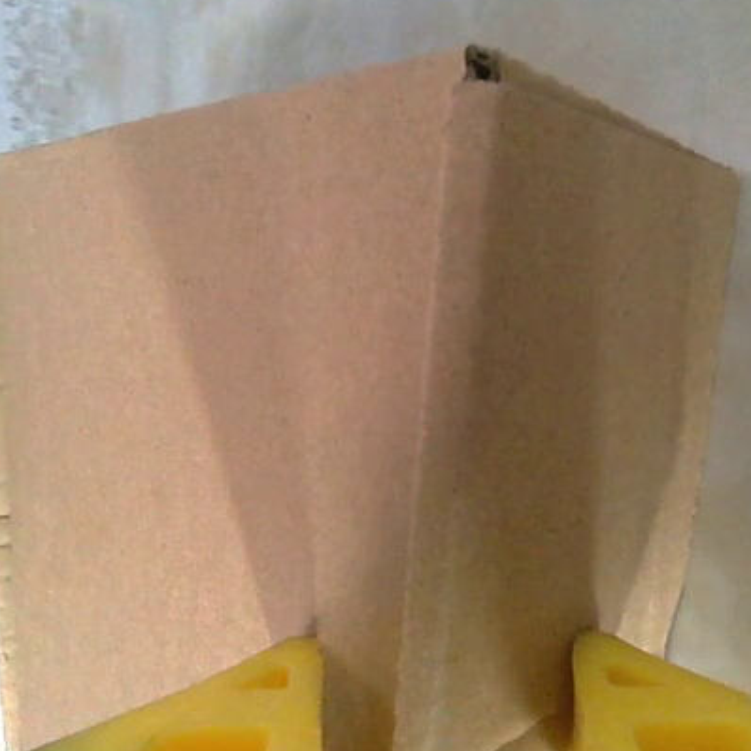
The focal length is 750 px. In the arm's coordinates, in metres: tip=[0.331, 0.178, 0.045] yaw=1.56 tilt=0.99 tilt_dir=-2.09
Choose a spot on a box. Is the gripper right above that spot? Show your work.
Box: pixel (344, 355)
Where the gripper would land: (626, 625)
Error right in the picture ≈ 0.005 m (as if seen from straight overhead; perspective puts the point's pixel left of the landing spot)
Error up in the picture ≈ 0.041 m
Picture right, in the arm's axes = (cos(yaw), sin(yaw)) = (cos(1.56), sin(1.56)) = (0.011, 1.000)
Picture up, in the arm's axes = (-sin(yaw), cos(yaw)) = (-1.000, 0.011)
Move = error right * picture right + error up * picture up = 0.005 * (0.011, 1.000) + 0.041 * (-1.000, 0.011) = (-0.041, 0.005) m
Target = tip + move = (0.331, 0.178) + (-0.041, 0.005) = (0.290, 0.183) m
Length of the move = sqrt((-0.041)^2 + 0.005^2) = 0.041 m
Lined up (within 0.02 m)? 0.041 >= 0.02, so no
